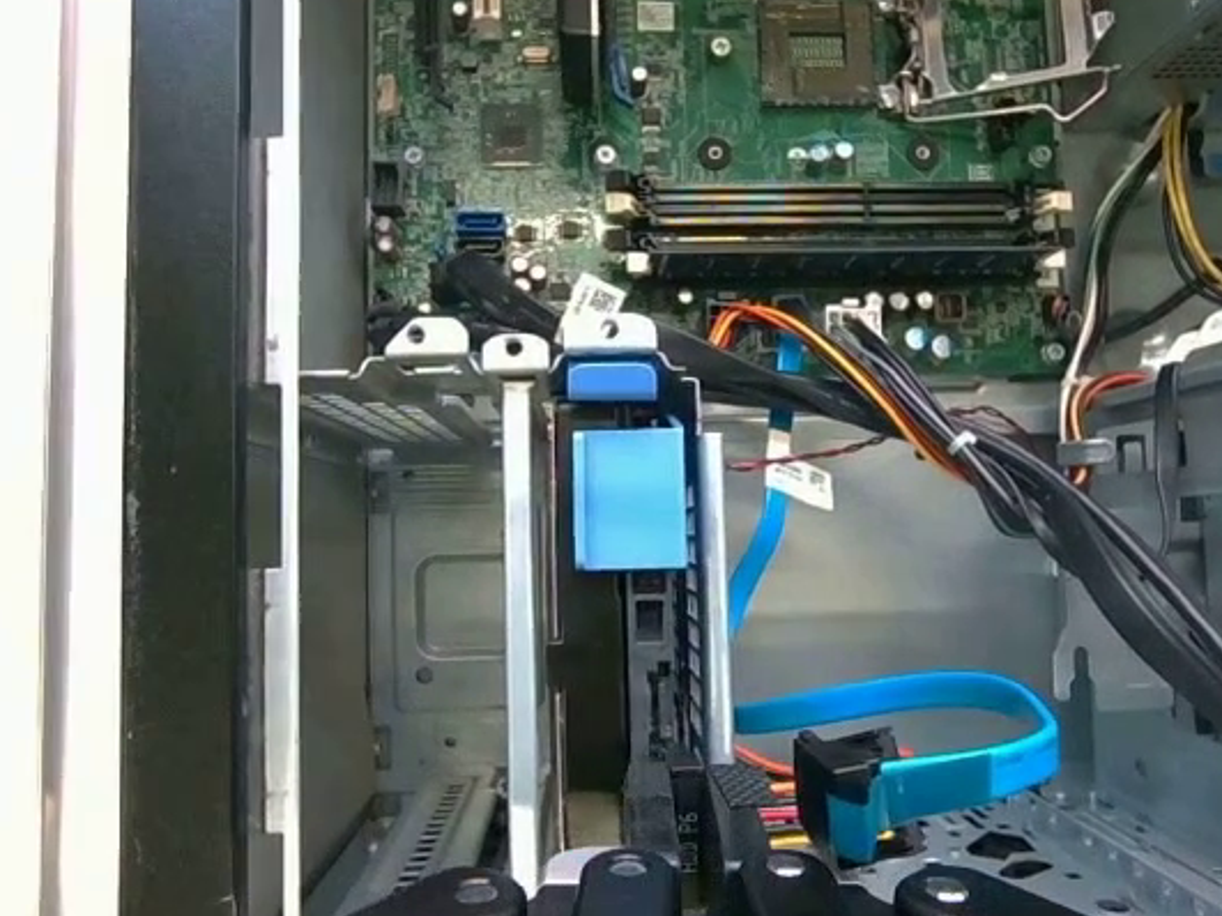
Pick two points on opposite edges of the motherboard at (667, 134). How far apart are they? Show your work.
Actual span ~ 24.3 cm
Edge pixels: (373, 134), (1055, 134)
Span in the image = 1055 - 373 = 682 px
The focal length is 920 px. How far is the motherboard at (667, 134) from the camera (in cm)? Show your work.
Depth = focal length * actual span / span in the image = 920 * 24.3 / 682 = 32.8 cm
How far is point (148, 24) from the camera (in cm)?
15.6
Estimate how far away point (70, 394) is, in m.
0.319
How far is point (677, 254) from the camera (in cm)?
29.1
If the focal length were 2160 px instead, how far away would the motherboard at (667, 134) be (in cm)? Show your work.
Depth = focal length * actual span / span in the image = 2160 * 24.3 / 682 = 77.0 cm
